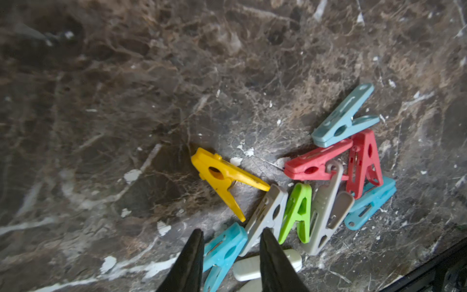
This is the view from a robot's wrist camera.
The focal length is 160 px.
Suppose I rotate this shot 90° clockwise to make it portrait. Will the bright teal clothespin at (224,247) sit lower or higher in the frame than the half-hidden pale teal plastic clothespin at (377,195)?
higher
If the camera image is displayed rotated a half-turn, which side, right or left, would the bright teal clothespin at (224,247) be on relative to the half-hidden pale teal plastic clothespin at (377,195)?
right
